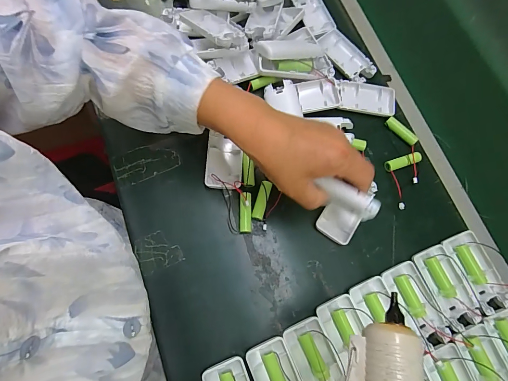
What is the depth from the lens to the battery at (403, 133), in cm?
41.8
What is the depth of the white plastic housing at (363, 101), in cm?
43.0
